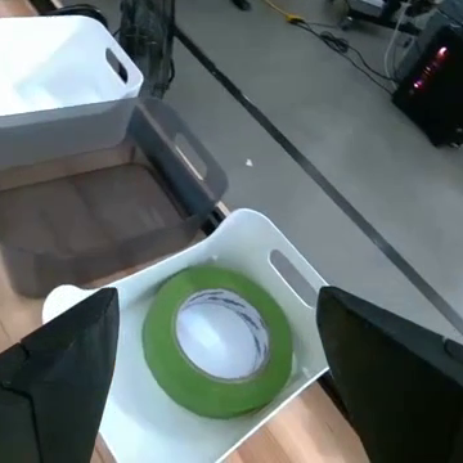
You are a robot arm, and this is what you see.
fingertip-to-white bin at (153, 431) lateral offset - Left by 3.4 cm
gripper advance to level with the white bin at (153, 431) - 13.3 cm
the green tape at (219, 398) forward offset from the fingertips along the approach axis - 14.4 cm
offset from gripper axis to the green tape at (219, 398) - Right by 1.4 cm and down by 16.2 cm
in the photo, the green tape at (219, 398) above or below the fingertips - Below
